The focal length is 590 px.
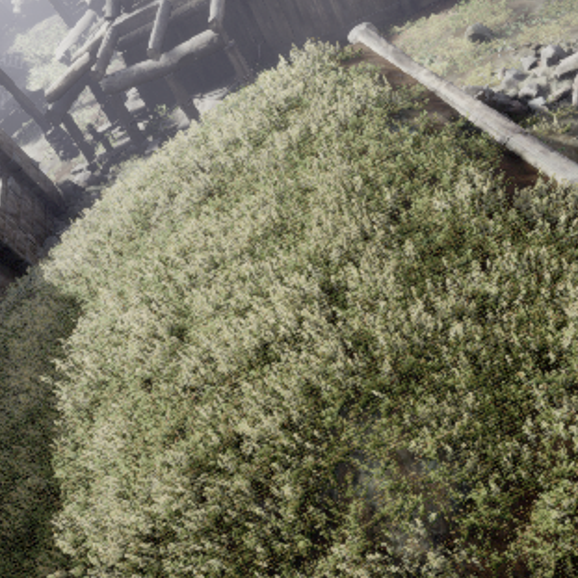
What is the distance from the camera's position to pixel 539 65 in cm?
1123

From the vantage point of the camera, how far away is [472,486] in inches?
132

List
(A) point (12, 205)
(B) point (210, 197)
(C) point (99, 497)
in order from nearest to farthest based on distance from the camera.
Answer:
(C) point (99, 497) → (B) point (210, 197) → (A) point (12, 205)

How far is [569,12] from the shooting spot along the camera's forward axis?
1365cm

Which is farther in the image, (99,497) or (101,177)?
(101,177)

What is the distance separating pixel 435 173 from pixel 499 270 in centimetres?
134

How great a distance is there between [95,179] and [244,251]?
16.1 metres

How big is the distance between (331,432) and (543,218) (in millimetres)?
2356

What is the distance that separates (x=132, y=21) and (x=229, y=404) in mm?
18486

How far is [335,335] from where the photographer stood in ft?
13.4

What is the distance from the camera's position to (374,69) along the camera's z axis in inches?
295

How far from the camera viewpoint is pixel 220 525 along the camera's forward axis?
3.97 meters

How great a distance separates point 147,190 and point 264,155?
177cm

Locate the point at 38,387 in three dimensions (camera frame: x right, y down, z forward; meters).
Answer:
(-2.36, 0.92, 5.84)

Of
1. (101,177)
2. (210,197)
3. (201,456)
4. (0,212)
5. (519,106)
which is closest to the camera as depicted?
(201,456)

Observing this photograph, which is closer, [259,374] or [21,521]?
[259,374]

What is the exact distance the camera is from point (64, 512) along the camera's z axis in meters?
4.65

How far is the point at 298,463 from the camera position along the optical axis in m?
3.88

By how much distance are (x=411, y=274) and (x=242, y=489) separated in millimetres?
1911

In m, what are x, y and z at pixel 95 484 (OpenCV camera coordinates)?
(-1.44, 1.46, 4.62)

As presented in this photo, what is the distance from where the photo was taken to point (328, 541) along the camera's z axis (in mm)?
3587

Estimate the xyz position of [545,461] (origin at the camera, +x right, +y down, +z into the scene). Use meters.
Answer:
(1.44, 0.96, 3.27)

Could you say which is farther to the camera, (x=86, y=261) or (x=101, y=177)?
(x=101, y=177)
